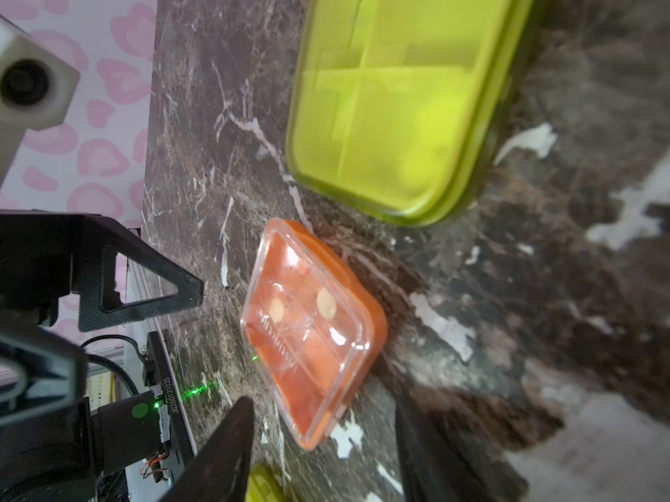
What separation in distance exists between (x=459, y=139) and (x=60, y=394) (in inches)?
5.03

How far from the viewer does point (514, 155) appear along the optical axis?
73 mm

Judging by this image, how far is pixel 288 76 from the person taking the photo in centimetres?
13.8

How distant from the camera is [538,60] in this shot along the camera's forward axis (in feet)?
0.226

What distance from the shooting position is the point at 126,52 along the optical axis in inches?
14.47

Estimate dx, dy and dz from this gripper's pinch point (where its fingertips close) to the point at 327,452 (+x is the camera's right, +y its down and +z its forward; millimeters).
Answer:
(0, 35, 34)

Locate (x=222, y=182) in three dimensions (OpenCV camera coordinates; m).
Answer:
(-0.081, -0.046, 0.198)

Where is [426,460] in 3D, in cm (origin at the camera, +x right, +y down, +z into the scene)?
(2.3, 5.0, 7.3)

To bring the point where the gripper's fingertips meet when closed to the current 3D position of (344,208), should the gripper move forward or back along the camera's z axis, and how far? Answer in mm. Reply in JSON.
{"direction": "forward", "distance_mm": 20}

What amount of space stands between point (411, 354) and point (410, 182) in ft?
0.179

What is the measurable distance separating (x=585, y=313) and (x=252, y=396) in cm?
17.4

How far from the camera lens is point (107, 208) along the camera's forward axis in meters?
0.451

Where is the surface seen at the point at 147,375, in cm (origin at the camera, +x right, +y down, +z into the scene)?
(-23.5, 14.6, 34.1)

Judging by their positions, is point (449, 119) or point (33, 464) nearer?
point (449, 119)

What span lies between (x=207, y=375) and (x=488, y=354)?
9.10 inches

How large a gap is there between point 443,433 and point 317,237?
0.082m

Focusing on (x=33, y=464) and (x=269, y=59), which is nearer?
(x=269, y=59)

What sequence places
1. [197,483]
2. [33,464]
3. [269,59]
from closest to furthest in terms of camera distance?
1. [197,483]
2. [269,59]
3. [33,464]

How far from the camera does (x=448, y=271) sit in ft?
0.282

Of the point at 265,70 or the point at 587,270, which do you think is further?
the point at 265,70

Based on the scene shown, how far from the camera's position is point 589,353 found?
0.212 feet

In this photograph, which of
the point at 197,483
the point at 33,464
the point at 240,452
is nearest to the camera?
the point at 197,483

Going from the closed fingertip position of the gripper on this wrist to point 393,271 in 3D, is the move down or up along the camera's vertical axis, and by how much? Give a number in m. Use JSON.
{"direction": "up", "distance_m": 0.044}

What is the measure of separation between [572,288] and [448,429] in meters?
0.052

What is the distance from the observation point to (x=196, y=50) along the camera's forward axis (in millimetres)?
226

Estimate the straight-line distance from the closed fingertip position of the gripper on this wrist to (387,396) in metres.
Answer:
0.024

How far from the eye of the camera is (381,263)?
0.339ft
